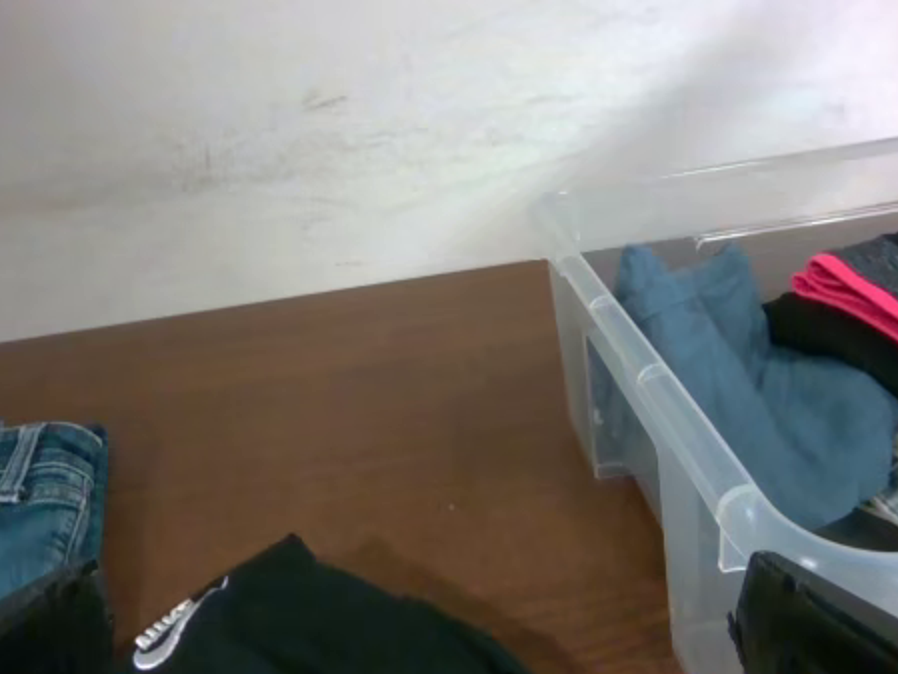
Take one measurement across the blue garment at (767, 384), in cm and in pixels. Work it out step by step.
Physical size ≈ 14.9 cm
Edges: (630, 247), (876, 493)
Size in the image = √((876 − 630)² + (493 − 247)²) = 348 px
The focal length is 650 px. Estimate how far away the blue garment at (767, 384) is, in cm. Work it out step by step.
Depth = focal length × physical size ÷ size in the image = 650 × 14.9 ÷ 348 = 27.8 cm
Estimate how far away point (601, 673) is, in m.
0.259
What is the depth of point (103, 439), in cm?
44.2
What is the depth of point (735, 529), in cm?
14.4
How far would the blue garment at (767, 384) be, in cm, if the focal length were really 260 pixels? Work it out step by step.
Depth = focal length × physical size ÷ size in the image = 260 × 14.9 ÷ 348 = 11.1 cm
